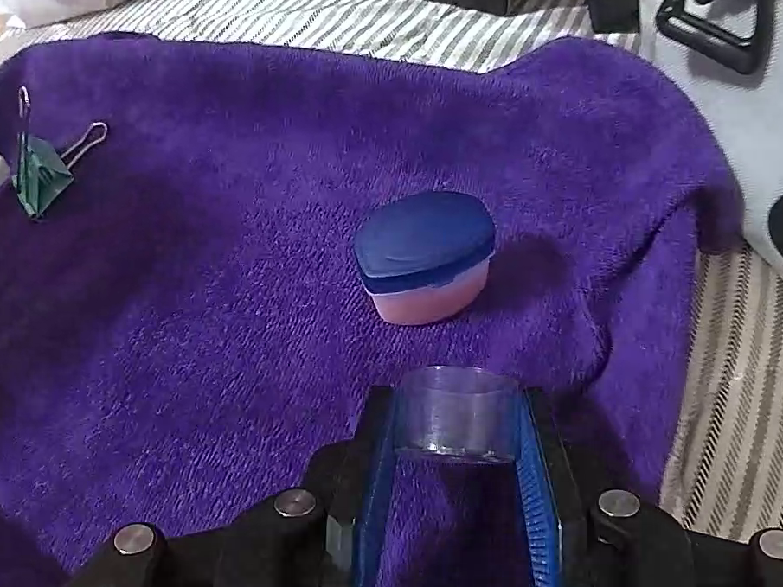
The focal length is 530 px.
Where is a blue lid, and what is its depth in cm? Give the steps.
Position in the image: (425, 267)
Edge pixels: (357, 258), (492, 222)
Apparent span = sqrt((492 - 357)**2 + (258 - 222)**2) = 140 px
Actual span ~ 3.5 cm
Depth = focal length * actual span / apparent span = 530 * 3.5 / 140 = 13.2 cm
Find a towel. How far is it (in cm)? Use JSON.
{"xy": [187, 328], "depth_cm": 15.4}
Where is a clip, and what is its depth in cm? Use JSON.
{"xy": [44, 181], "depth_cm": 17.4}
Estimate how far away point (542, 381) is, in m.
0.14
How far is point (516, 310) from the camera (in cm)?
15.2
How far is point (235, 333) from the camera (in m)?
0.15
